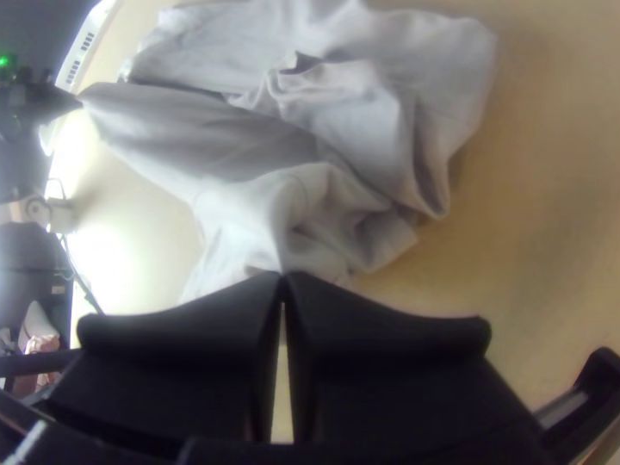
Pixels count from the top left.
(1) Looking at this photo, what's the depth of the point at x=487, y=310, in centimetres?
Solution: Roughly 20.6 cm.
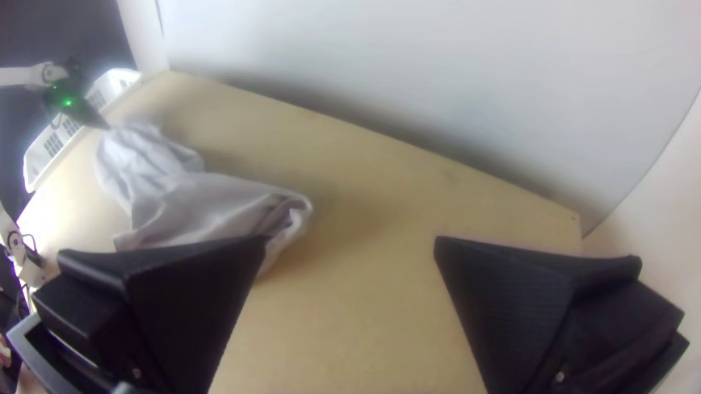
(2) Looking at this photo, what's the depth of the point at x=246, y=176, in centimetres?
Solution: Roughly 45.2 cm.
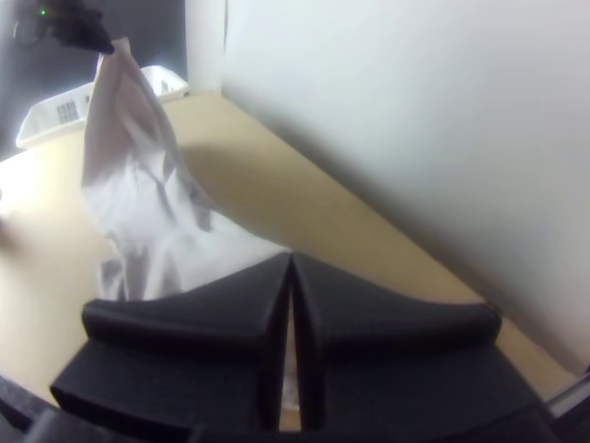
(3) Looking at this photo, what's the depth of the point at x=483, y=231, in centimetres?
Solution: Roughly 54.3 cm.
